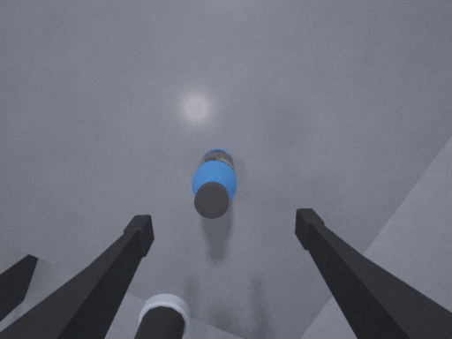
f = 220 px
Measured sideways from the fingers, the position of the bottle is 0.8cm left.
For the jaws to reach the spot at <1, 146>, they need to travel 33.3cm left, 1.1cm up and 21.2cm forward.
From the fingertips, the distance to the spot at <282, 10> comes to 29.7cm.
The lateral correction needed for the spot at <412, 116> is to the right.
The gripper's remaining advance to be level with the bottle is 5.0cm.
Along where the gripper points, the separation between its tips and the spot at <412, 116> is 20.2cm.
